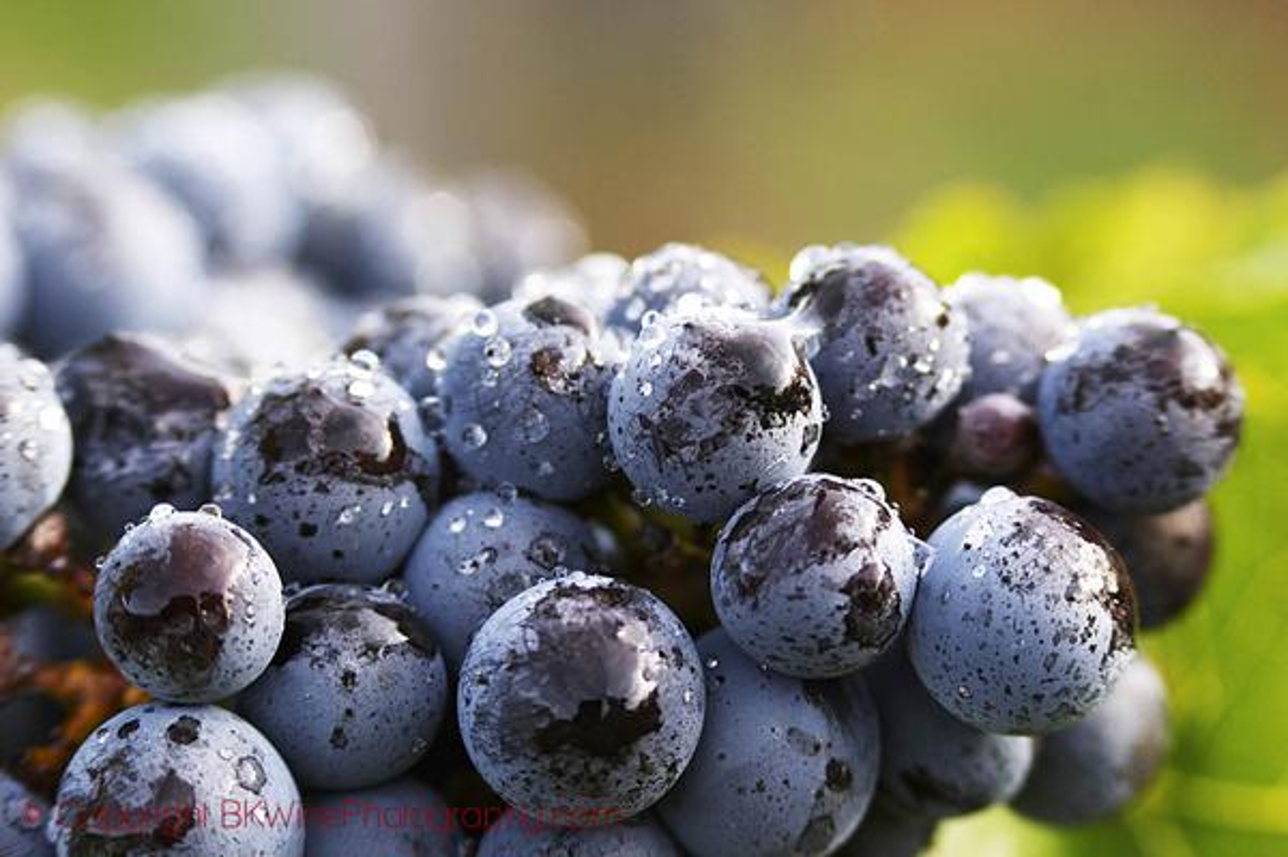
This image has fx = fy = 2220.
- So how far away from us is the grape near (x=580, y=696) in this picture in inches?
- 4.8 in.
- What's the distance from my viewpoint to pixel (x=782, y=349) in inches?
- 4.9 in.
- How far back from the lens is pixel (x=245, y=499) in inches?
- 5.1 in.
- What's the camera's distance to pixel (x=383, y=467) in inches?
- 5.1 in.
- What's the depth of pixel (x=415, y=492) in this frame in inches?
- 5.2 in.
